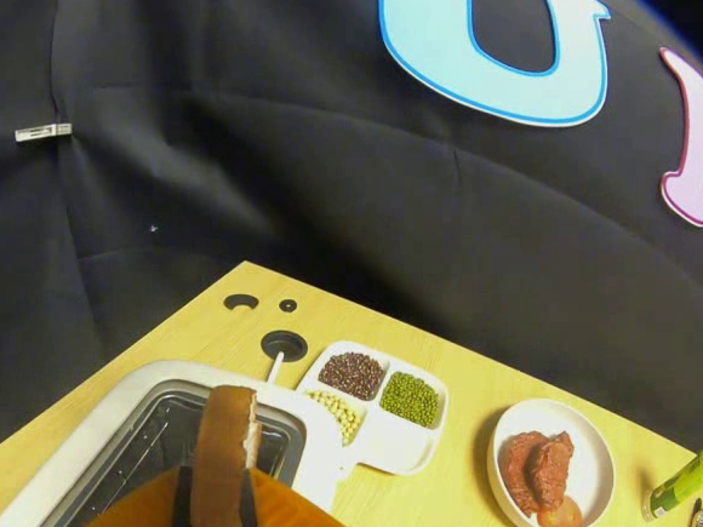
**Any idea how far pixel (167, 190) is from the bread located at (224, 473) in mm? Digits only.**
637

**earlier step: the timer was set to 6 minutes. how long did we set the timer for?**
6 minutes

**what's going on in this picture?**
a gripper is holding a brown, bread-like piece over a white appliance with a dark inside, with a divided tray of beans and a bowl of food nearby.

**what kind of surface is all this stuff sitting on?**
it's a light, wood-look tabletop.

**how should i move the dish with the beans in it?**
keep it level and lift it slowly so the beans don't spill.

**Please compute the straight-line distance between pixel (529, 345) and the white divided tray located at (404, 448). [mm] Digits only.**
314

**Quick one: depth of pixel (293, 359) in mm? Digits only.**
435

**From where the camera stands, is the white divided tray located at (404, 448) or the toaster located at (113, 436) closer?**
toaster

